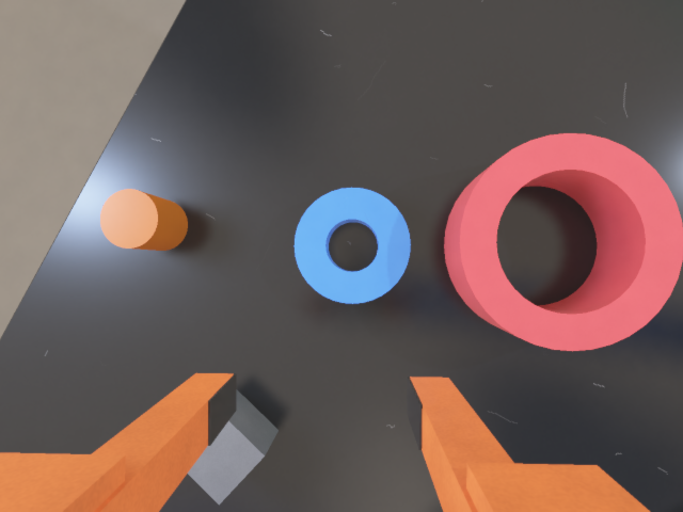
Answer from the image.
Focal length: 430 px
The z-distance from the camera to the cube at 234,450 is 25cm.
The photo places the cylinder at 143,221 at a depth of 25cm.
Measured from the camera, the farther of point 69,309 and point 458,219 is point 69,309.
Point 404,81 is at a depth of 28cm.
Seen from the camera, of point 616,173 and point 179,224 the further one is point 179,224.
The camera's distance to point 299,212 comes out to 28cm.
